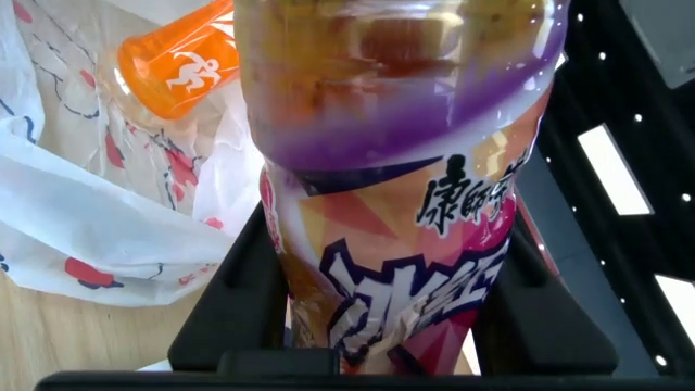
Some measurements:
Camera-to-point x=90, y=121 range (cm)? Digits only. -> 23.1
what's the real distance point x=113, y=252 to point x=478, y=298
In cm, please. Digits only. -> 16.3
Measure the straight-line distance from point x=188, y=165 to point x=498, y=316. In cm, please. Digits only. -> 30.3
Is point x=498, y=316 less than 10 centimeters from the camera? Answer yes or no. -> Yes.
How far back from the lens is point x=402, y=210 (cm)? Digits only. -> 6.5
Checking: how far is point x=188, y=165 from my camera right now (cm)? Digits only. -> 32.2
Tell me how much more distant point x=179, y=306 is than point x=113, y=252. In cm, please. Digits only. -> 6.2
